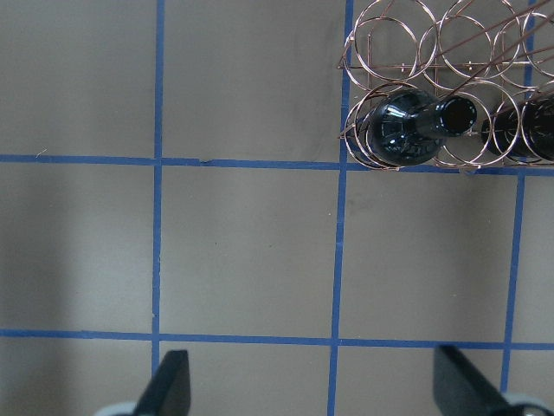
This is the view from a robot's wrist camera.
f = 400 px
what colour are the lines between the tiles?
dark blue
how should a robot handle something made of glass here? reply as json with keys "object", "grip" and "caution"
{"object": "dark glass bottle", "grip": "hold it firmly but gently by the neck and ease it straight out of its holder", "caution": "glass can break, so don't squeeze hard or knock it against the wire"}
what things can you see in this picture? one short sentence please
there are dark bottles in a coiled wire rack on a tiled surface, with dark gripper tips at the bottom edge.
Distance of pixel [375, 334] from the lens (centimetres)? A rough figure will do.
55 centimeters.
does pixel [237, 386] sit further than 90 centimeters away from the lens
No.
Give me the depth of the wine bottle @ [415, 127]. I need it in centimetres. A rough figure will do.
33 centimeters.
